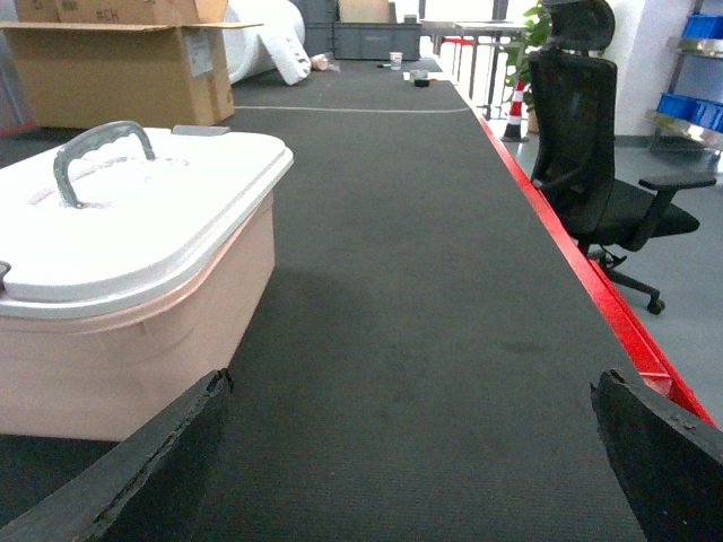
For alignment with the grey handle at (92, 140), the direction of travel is left.
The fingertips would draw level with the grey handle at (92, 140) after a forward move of 280 millimetres.
